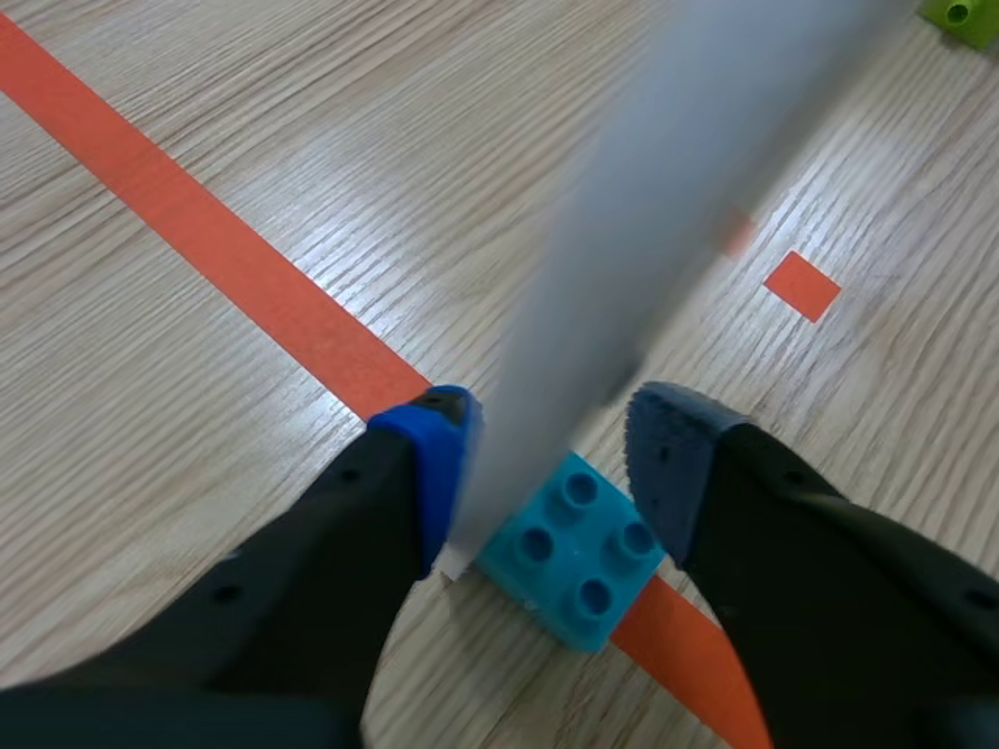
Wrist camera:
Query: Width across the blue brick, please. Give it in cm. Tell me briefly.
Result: The blue brick is roughly 3.1 cm across.
